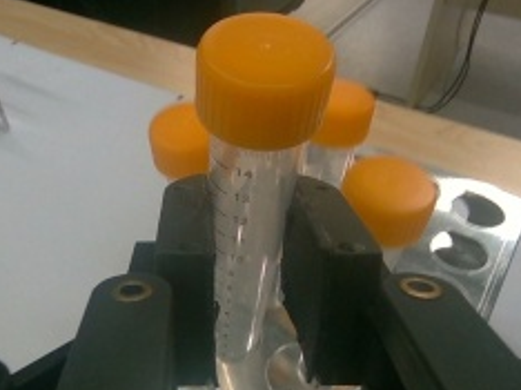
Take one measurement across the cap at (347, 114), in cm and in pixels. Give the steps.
Actual span ≈ 1.9 cm
Endpoints: (335, 146), (359, 86)
Span in the image = √((359 - 335)² + (146 - 86)²) = 65 px
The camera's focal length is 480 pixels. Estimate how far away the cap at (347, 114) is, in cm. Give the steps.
Depth = focal length · actual span / span in the image = 480 · 1.9 / 65 = 14.0 cm
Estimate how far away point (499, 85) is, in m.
1.62
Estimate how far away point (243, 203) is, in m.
0.08
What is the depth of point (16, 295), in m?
0.25
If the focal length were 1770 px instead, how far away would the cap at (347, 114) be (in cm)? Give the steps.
Depth = focal length · actual span / span in the image = 1770 · 1.9 / 65 = 51.7 cm
